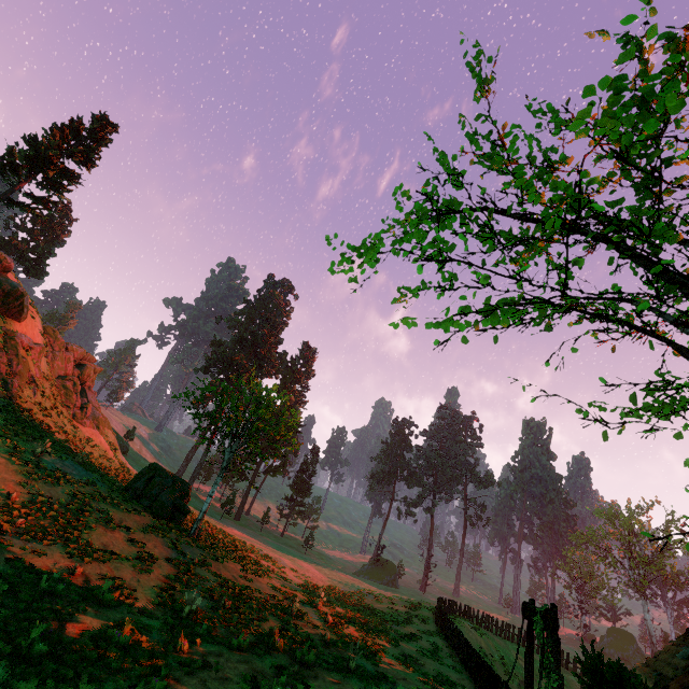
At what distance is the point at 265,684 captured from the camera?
8.66 m

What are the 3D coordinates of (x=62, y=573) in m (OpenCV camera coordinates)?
(-8.31, 6.75, 10.16)

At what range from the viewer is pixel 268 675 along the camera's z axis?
361 inches

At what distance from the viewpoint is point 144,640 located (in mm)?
8430

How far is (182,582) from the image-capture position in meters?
13.1

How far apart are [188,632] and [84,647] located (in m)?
3.14

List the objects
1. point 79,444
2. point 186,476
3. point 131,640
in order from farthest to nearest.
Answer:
point 186,476 > point 79,444 > point 131,640

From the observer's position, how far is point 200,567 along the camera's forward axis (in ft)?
52.5

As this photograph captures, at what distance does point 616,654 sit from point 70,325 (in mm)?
107385

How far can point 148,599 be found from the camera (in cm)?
1086

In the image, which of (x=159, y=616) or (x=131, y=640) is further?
(x=159, y=616)

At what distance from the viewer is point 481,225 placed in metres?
6.88

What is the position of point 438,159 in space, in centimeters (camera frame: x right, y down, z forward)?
(172, -337, 630)

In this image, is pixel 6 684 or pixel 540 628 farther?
pixel 540 628

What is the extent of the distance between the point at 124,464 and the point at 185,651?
29252 millimetres

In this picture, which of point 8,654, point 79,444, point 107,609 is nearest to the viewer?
point 8,654

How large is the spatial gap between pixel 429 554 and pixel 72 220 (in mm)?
81045

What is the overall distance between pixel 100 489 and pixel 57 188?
26276 millimetres

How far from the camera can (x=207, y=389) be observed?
66.2 feet

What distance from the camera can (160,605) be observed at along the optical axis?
35.3 ft

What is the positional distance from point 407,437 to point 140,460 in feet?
166

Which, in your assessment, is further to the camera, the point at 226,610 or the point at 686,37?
the point at 226,610

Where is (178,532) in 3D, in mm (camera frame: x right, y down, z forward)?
(-8887, 10037, 18406)
